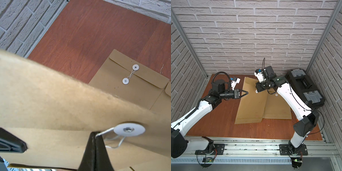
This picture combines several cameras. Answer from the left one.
Taken left-right from the claw, the white disc near x=129, y=129 is located 1 inch to the right.
